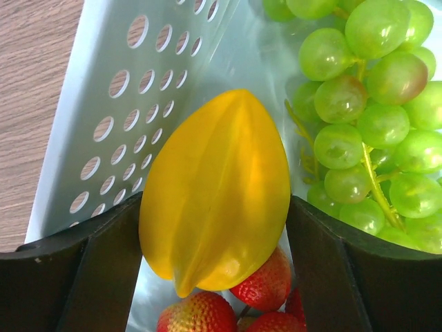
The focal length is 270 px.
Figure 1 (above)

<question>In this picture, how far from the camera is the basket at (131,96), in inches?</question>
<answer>3.5 inches</answer>
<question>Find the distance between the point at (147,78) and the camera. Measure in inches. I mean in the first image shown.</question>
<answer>3.7 inches</answer>
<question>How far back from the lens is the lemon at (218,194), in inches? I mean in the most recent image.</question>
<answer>3.8 inches</answer>
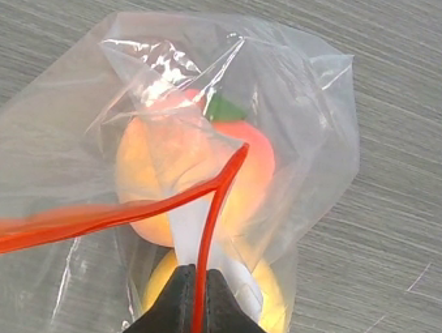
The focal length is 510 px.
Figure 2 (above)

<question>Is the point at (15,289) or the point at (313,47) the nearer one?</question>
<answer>The point at (15,289)</answer>
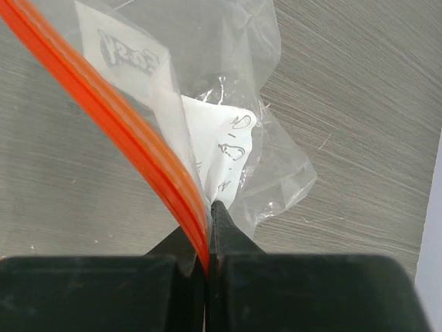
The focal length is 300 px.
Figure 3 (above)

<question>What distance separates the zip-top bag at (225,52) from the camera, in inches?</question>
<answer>11.5 inches</answer>
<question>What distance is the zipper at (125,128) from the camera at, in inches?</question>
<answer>3.0 inches</answer>
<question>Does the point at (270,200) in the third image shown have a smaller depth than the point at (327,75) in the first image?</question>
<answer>No</answer>
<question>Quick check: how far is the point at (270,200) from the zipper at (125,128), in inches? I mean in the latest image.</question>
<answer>9.9 inches</answer>
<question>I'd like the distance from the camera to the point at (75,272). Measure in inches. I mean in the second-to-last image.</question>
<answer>12.7 inches</answer>
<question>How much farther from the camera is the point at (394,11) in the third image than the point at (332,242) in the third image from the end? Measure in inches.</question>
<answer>13.1 inches</answer>
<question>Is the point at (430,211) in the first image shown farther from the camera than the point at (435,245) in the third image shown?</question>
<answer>No</answer>
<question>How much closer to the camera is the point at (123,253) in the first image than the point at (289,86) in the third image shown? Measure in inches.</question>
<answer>8.8 inches</answer>
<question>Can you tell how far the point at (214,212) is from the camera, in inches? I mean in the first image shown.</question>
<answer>3.8 inches</answer>
